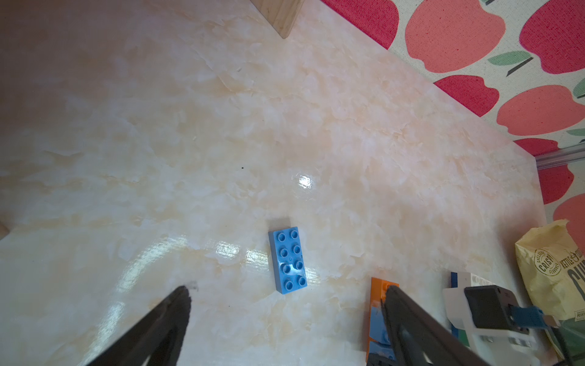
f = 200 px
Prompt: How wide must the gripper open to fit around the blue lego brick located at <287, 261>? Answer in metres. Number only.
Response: 0.03

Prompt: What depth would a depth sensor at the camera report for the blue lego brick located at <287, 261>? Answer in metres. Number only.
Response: 0.23

